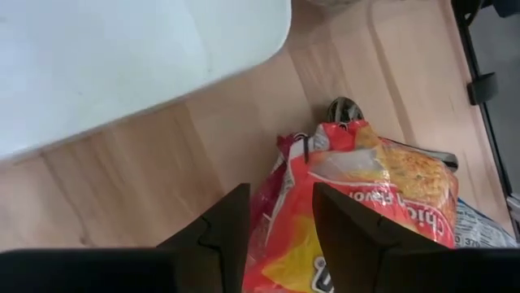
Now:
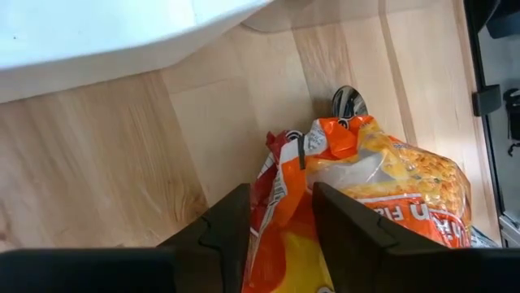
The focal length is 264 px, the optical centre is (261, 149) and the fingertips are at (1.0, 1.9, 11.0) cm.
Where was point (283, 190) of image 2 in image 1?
[292, 181]
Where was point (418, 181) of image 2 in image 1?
[403, 177]
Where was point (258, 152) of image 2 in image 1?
[269, 153]
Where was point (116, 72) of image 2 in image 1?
[154, 109]
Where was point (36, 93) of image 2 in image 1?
[98, 131]
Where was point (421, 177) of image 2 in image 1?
[406, 174]
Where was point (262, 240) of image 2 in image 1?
[274, 223]
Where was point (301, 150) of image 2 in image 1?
[306, 148]
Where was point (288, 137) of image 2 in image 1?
[295, 139]
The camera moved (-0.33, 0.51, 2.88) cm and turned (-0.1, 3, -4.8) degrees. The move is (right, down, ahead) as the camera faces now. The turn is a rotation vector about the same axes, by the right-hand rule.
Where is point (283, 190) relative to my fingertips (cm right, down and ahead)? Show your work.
Match in image 1: (292, 181)
Lens distortion: small, but the parallax is too slight for a reliable depth
Estimated depth ≈ 10.5 cm
Right of the camera = (x - centre x) * depth / focal length = (283 - 261) * 10.5 / 264 = 0.9 cm
Down from the camera = (y - centre y) * depth / focal length = (190 - 149) * 10.5 / 264 = 1.6 cm
Offset = (right, down, depth) - fingertips = (0.9, 1.6, 10.5) - (1.0, 1.9, 11.0) = (-0.1, -0.3, -0.5) cm
Between the fingers? yes
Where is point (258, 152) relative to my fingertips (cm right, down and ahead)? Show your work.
Match in image 1: (269, 153)
Lens distortion: small
Corrected for the turn = (269, 153) rotated by (0.1, -3, 4.8) degrees = (255, 153)
Disparity in x = 255 - 258 = -3 px, too small to triangulate
Estimated depth ≈ 15.6 cm
Right of the camera = (x - centre x) * depth / focal length = (258 - 261) * 15.6 / 264 = -0.2 cm
Down from the camera = (y - centre y) * depth / focal length = (152 - 149) * 15.6 / 264 = 0.2 cm
Offset = (right, down, depth) - fingertips = (-0.2, 0.2, 15.6) - (1.0, 1.9, 11.0) = (-1.2, -1.7, 4.6) cm
Between the fingers? no
